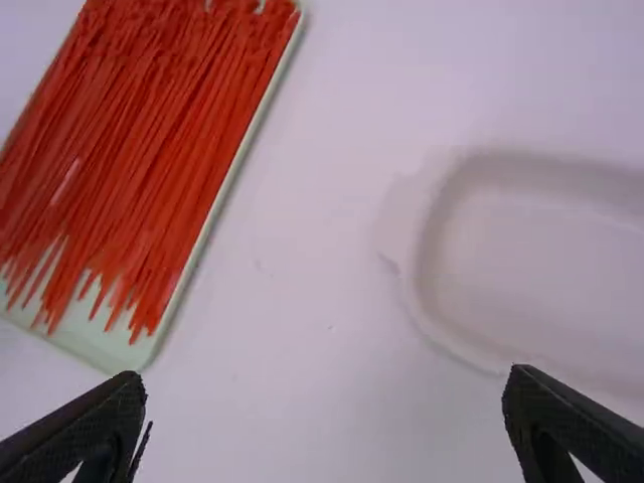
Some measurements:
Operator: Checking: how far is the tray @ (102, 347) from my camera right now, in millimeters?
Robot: Approximately 322 mm.
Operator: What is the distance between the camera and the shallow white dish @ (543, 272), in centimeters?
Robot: Approximately 26.4 cm.
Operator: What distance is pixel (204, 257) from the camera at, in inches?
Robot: Approximately 12.8 in.
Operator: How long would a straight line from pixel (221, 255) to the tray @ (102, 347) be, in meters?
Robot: Approximately 0.125 m.
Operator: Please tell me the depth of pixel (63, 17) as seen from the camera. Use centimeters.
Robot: Approximately 44.7 cm.
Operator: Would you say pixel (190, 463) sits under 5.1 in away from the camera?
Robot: No.
